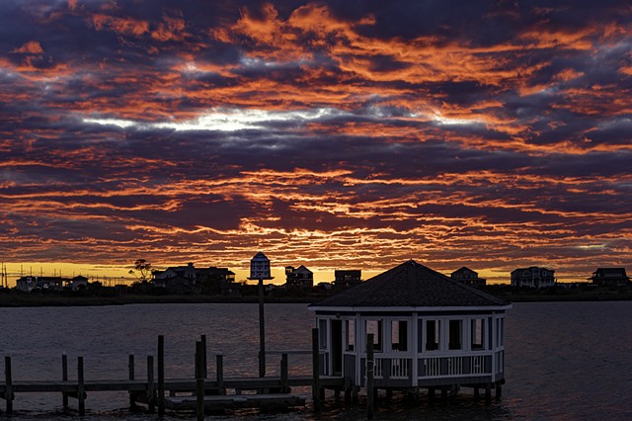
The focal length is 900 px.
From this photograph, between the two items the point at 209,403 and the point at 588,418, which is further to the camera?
the point at 588,418

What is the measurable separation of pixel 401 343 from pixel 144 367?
3040 cm

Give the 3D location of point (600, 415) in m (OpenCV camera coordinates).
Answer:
(12.96, 9.32, 41.00)

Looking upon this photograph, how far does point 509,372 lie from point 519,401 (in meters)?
17.4

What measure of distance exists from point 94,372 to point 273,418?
28.1 m

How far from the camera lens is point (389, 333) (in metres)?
34.9

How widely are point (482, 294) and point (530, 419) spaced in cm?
581

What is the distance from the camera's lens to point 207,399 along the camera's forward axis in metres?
33.2

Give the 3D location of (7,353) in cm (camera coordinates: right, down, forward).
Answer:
(-2689, 1244, 7856)

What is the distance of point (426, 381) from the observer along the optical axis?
113 ft

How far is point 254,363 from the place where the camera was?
66.1 meters

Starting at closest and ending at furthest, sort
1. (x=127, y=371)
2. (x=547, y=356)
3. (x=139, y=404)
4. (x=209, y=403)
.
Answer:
(x=209, y=403)
(x=139, y=404)
(x=127, y=371)
(x=547, y=356)

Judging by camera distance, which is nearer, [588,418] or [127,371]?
[588,418]

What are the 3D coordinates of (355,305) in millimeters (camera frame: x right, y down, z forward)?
(1514, 3700, 35000)

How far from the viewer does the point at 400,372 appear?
3453 centimetres

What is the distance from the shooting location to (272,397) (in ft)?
111

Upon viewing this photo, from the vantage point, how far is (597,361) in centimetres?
7256

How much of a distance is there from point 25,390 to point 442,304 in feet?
54.9

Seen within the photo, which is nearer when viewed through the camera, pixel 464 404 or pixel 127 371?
pixel 464 404

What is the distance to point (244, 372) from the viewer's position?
58938mm

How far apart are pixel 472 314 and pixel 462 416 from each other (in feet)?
13.4

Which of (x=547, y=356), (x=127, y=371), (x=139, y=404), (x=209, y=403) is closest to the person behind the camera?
(x=209, y=403)

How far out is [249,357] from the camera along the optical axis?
71.9 m
